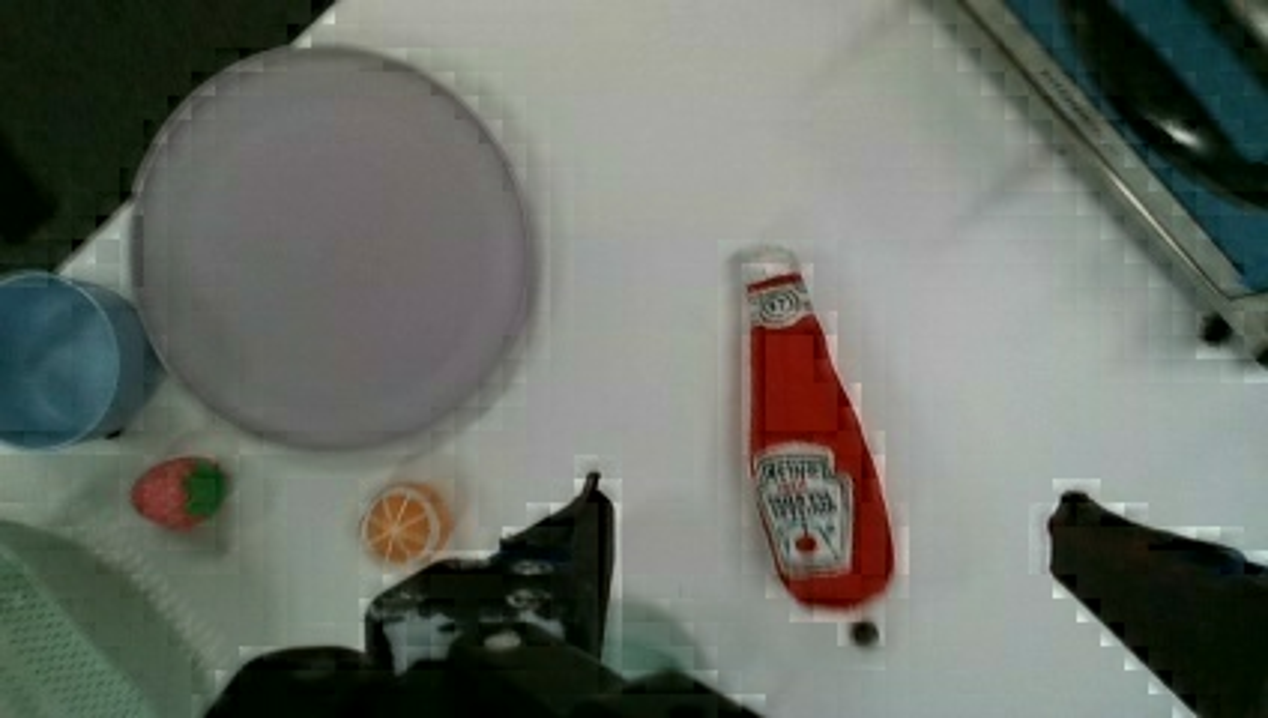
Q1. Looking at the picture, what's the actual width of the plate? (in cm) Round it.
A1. 22cm.

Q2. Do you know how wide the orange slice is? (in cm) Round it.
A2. 5cm.

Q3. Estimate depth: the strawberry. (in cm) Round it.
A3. 52cm.

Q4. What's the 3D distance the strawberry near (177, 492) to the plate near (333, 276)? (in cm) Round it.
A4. 15cm.

